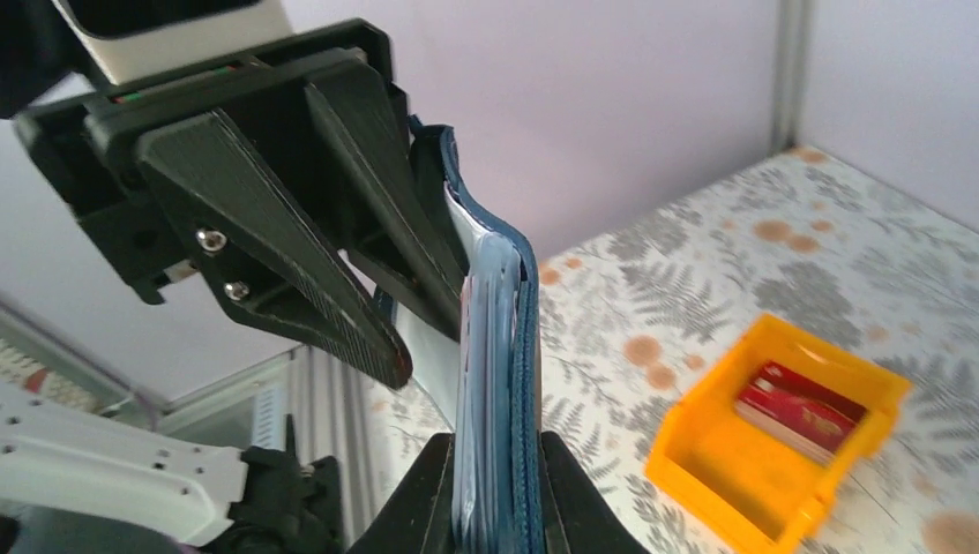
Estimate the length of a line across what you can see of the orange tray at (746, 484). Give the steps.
True size: about 18.2 cm
Edge pixels: (704, 521), (836, 347)
Apparent size = sqrt((836 - 704)^2 + (521 - 347)^2) = 218 px
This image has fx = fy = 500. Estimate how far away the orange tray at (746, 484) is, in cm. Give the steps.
Depth = focal length * true size / apparent size = 500 * 18.2 / 218 = 41.7 cm
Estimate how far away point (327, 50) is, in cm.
15.0
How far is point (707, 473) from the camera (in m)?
0.447
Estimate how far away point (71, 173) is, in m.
0.123
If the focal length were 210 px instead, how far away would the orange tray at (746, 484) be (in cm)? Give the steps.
Depth = focal length * true size / apparent size = 210 * 18.2 / 218 = 17.5 cm
